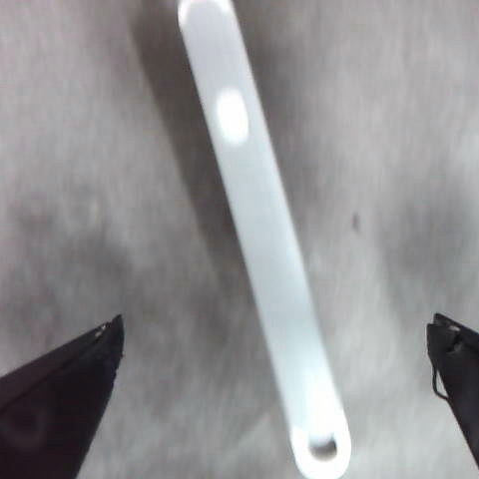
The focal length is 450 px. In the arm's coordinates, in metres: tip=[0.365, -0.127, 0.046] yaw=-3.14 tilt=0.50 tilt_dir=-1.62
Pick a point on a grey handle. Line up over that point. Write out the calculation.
Grey handle: pixel (265, 259)
Going straight down, the gripper lands at: (276, 328)
Gap right in the picture: about -0.004 m
Gap up in the picture: about 0.022 m
Picture right, in the arm's axes = (cos(yaw), sin(yaw)) = (cos(-3.14), sin(-3.14)) = (-1.000, -0.002)
Picture up, in the arm's axes = (-sin(yaw), cos(yaw)) = (0.002, -1.000)
Move = gap right * picture right + gap up * picture up = -0.004 * (-1.000, -0.002) + 0.022 * (0.002, -1.000) = (0.004, -0.022) m
New position = tip + move = (0.365, -0.127) + (0.004, -0.022) = (0.369, -0.149) m
Distance to move = sqrt(0.004^2 + (-0.022)^2) = 0.022 m
Lined up before moving (within 0.02 m)? 0.022 >= 0.02, so no
